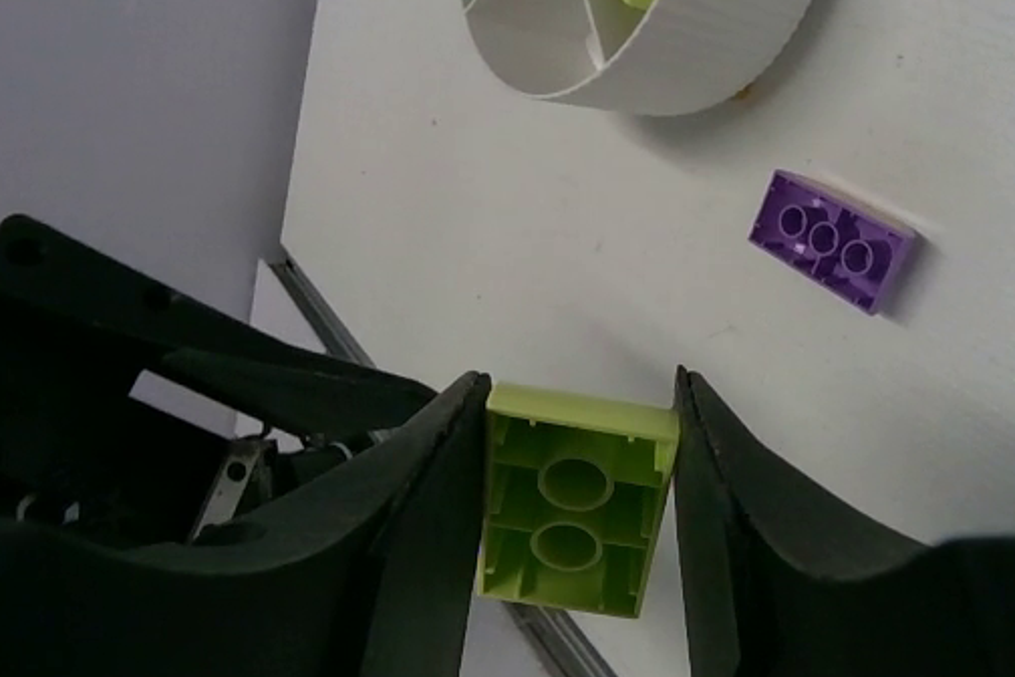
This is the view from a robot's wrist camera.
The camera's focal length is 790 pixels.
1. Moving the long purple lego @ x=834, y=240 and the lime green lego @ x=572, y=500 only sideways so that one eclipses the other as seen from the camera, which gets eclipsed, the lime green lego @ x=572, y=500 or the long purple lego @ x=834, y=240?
The long purple lego.
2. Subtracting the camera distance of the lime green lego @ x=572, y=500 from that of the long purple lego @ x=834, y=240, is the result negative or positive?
Positive.
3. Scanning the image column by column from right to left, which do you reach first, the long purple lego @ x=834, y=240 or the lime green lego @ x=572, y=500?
The long purple lego.
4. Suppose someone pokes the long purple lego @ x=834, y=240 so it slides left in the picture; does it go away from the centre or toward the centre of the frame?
Toward the centre.
